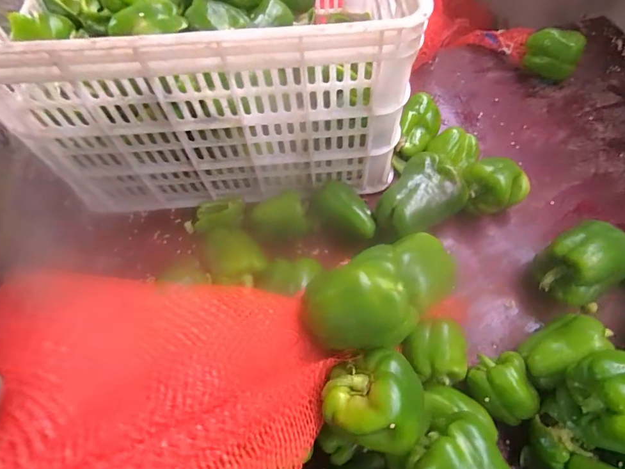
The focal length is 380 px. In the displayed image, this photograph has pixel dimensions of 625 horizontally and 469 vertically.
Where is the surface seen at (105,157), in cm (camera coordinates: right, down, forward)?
(-28.3, -10.4, 54.5)

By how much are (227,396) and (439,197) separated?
399mm

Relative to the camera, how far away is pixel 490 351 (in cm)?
48.8

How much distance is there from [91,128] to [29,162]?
38.36 inches

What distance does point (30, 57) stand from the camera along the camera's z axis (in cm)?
39.8

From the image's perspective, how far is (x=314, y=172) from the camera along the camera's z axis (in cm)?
58.2

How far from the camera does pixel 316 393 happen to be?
361 mm

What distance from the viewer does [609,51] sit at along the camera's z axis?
747 millimetres

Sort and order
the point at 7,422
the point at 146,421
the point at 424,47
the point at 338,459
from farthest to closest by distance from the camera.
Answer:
the point at 424,47
the point at 338,459
the point at 146,421
the point at 7,422

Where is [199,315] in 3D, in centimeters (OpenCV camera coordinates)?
(-7.7, 5.6, 26.2)

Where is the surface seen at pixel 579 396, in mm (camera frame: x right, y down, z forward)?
(295, 178, 387)

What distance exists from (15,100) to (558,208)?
757 mm

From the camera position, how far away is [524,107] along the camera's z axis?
698 millimetres

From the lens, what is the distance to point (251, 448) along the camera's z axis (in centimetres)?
28.1

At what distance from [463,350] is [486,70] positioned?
23.31 inches

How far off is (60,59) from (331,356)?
0.398 metres

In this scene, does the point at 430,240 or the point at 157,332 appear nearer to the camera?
the point at 157,332

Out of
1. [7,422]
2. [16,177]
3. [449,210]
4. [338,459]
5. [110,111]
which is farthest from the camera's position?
[16,177]

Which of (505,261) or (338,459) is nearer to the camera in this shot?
(338,459)

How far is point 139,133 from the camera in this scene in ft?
1.607

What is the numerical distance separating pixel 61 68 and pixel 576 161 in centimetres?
75.4

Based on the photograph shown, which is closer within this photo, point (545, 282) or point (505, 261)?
point (545, 282)

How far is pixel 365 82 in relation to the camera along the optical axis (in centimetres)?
45.1
